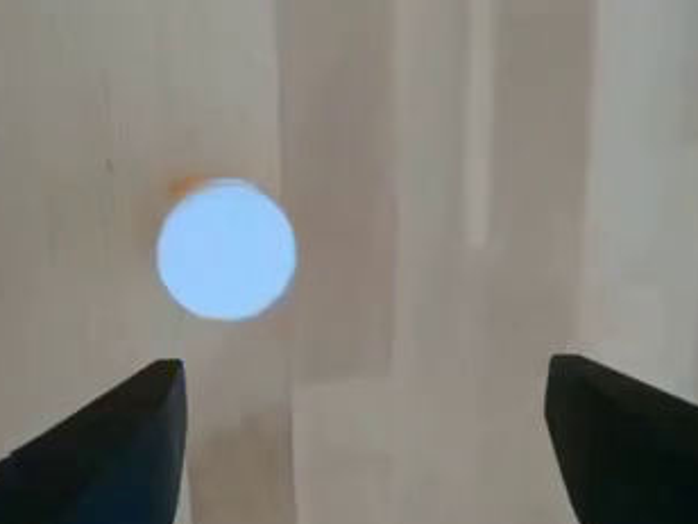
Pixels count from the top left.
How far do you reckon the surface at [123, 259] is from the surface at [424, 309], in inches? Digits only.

5.2

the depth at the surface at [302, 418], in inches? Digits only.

12.8

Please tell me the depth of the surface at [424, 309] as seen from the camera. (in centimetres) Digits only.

33.2

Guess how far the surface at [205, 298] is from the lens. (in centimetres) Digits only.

23.6

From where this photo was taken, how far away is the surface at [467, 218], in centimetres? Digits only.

32.9

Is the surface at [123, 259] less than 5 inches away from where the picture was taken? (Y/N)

N

